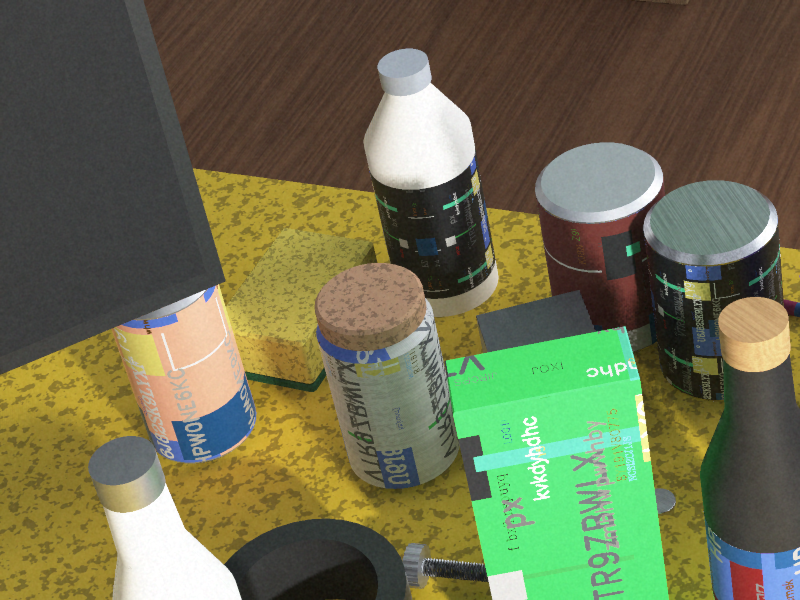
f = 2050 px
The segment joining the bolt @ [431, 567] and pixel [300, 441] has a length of 0.15 m.
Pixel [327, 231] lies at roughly 1.37 m from the camera.
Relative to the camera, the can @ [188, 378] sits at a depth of 1.17 m.
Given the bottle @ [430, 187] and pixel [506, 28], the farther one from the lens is pixel [506, 28].
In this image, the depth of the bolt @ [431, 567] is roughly 1.10 m.
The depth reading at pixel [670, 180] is 2.51 m.
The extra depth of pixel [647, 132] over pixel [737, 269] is 1.47 m.
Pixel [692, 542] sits 1.11 m from the camera.
